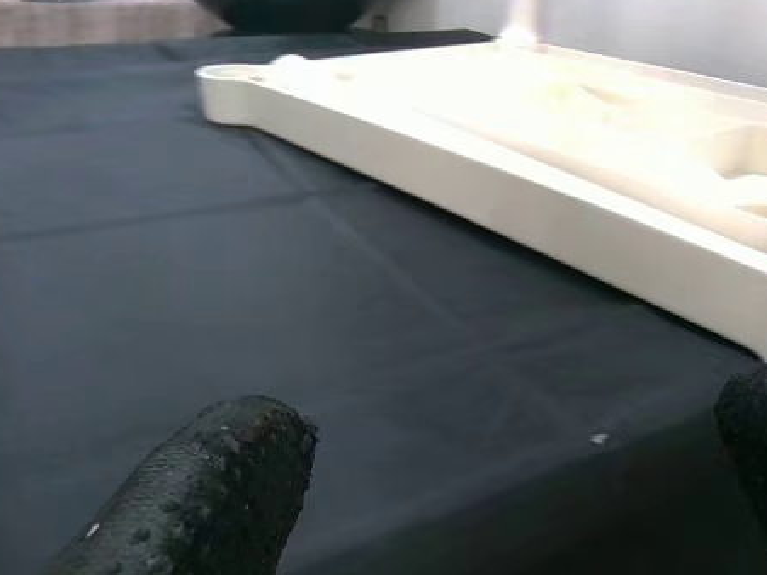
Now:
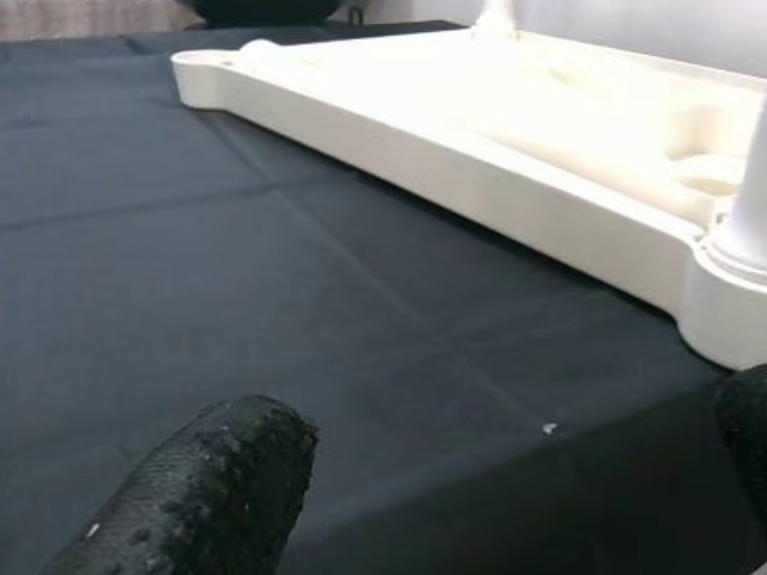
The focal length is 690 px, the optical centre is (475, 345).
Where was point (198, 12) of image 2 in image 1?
[224, 19]
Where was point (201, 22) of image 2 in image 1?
[227, 29]
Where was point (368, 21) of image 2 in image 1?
[392, 29]
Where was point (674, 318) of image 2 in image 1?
[753, 356]
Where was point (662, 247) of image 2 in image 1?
[744, 281]
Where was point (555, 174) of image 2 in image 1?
[621, 198]
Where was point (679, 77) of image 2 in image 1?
[724, 94]
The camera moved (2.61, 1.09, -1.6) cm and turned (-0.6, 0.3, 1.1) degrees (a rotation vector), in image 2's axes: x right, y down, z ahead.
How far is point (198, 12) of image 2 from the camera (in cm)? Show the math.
In image 1: (224, 19)
Lens distortion: small
Without the rotation = (224, 19) rotated by (0.6, -0.3, -1.1) degrees = (212, 14)
Disparity in x = 212 - 198 = 14 px
Pixels from centre = 212 - 475 = -263 px
Depth = (focal length · move right - pixels from centre · move ahead) / disparity = (690 · 2.61 - (-263) · (-1.6)) / 14 = (1800.9 - 420.8) / 14 = 1380.1 / 14 = 98.6 cm
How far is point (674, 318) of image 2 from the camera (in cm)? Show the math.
In image 1: (753, 356)
Lens distortion: small
Without the rotation = (753, 356) rotated by (0.6, -0.3, -1.1) degrees = (749, 343)
Disparity in x = 749 - 674 = 75 px
Pixels from centre = 749 - 475 = 274 px
Depth = (focal length · move right - pixels from centre · move ahead) / disparity = (690 · 2.61 - 274 · (-1.6)) / 75 = (1800.9 - (-438.4)) / 75 = 2239.3 / 75 = 29.9 cm
